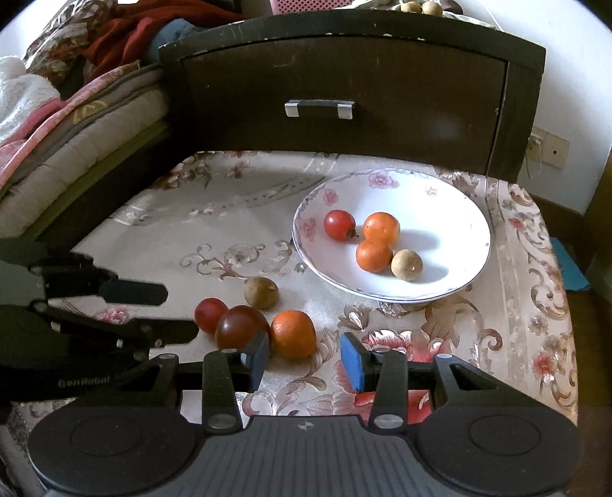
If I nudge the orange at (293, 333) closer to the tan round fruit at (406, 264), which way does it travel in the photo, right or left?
right
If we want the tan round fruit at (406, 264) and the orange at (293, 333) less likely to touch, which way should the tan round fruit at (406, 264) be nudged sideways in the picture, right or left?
right
